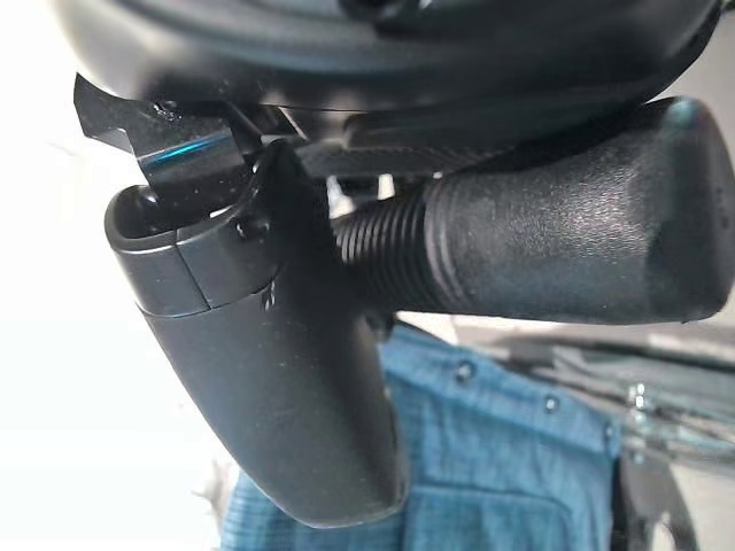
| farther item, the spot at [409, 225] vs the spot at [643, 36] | the spot at [409, 225] |
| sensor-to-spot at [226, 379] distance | 62 millimetres |
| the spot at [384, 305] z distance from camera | 72 millimetres |
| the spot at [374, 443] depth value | 74 millimetres |
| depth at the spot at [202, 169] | 54 millimetres |
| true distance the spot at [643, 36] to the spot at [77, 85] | 81 millimetres |
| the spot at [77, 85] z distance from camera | 55 millimetres |
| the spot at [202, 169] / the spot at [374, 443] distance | 62 millimetres |
